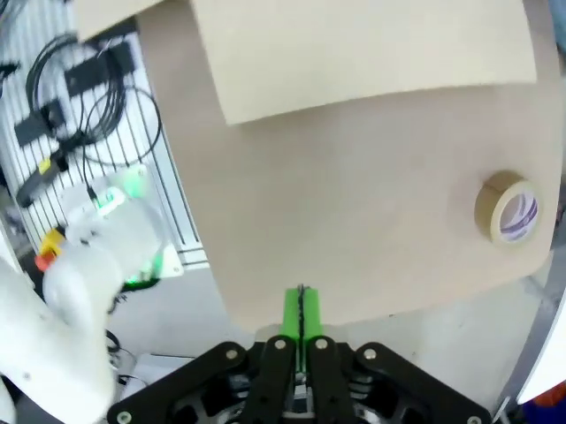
The photo places the point at (143, 244) at a depth of 52 centimeters.
The direct distance between the point at (99, 135) and the point at (374, 70) works out to 49 centimeters.
Relative to the camera, the point at (505, 70) sits at a depth of 23 centimeters.
In camera coordinates, the point at (99, 135) has a depth of 50 centimeters.
Of the point at (374, 70) and the point at (274, 409), the shallower in depth is the point at (274, 409).
From the camera's viewpoint, the closer of the point at (518, 92) and the point at (315, 331) is the point at (315, 331).
